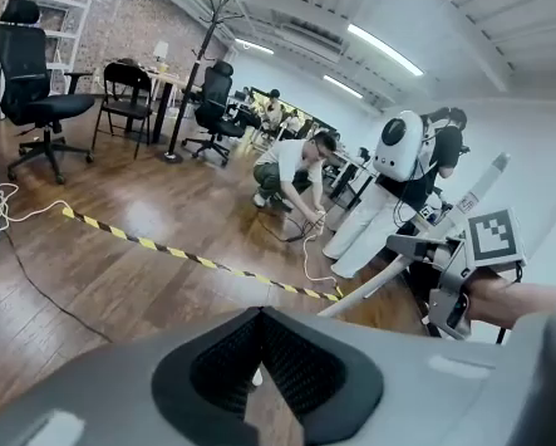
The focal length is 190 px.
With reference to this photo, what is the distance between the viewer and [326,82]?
4.76 meters

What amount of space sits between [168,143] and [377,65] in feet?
15.68

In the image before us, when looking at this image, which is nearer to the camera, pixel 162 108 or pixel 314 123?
pixel 162 108

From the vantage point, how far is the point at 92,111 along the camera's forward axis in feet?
5.62

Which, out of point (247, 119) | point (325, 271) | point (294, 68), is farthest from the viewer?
point (294, 68)

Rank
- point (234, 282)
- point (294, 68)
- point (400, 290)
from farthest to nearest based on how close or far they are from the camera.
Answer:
point (294, 68) > point (400, 290) > point (234, 282)

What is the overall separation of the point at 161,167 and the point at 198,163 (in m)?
0.50

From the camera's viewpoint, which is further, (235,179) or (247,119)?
(247,119)

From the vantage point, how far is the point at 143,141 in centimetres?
173.1

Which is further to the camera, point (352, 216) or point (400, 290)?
point (400, 290)

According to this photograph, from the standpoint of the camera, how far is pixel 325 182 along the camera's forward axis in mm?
4296

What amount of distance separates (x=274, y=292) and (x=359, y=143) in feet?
19.33

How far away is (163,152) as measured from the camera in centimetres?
174.9

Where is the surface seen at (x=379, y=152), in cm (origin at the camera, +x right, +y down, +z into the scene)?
(67.0, -45.0, 113.3)

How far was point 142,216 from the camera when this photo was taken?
987mm

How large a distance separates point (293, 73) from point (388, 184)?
211.06 inches

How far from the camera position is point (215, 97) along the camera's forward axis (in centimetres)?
194.8

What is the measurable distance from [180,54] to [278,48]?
110.52 inches

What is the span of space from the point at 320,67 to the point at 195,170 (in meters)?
5.36

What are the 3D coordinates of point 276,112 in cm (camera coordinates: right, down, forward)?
(1.2, -215.8, 338.2)

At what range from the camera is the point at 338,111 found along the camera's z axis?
5168 mm

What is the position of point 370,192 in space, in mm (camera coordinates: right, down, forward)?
(754, -238, 1465)

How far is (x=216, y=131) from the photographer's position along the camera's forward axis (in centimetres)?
199.6
